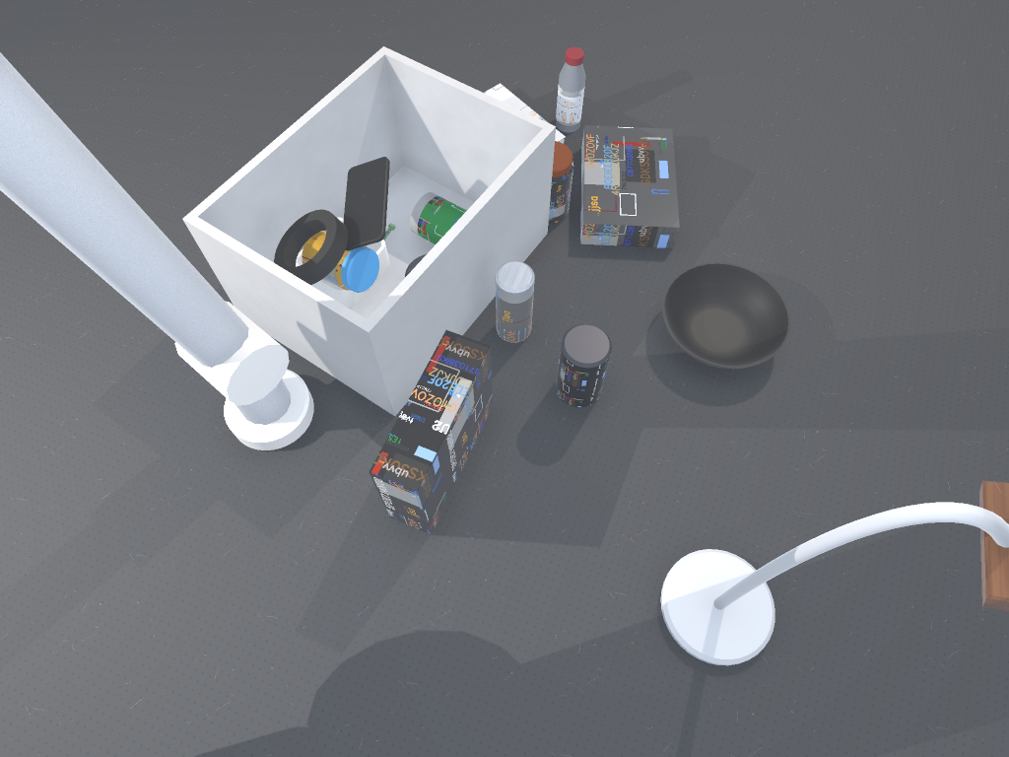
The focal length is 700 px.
From the can at pixel 514,301 to the box at pixel 629,187 it is 33 cm.
The bottle at pixel 571,92 is at a depth of 119 cm.
The depth of the can at pixel 514,301 is 95 cm.
The distance of the spot at pixel 466,56 from the bottle at pixel 571,92 is about 29 cm.
The spot at pixel 130,206 sits 60 cm from the camera.
